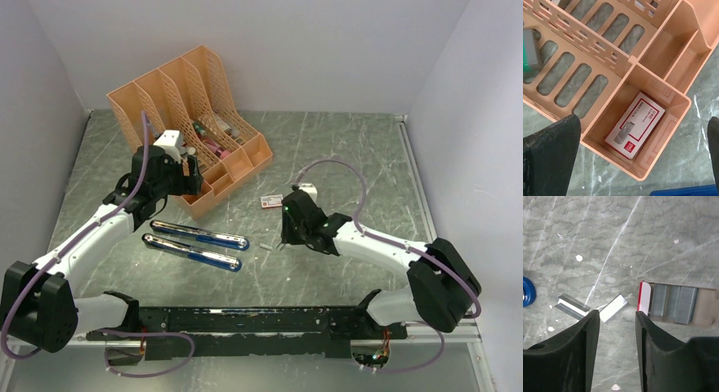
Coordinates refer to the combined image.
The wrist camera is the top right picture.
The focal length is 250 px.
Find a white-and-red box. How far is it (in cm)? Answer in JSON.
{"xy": [635, 125], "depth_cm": 28.3}
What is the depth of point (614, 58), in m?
0.246
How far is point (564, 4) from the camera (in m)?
0.298
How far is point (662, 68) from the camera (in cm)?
31.0
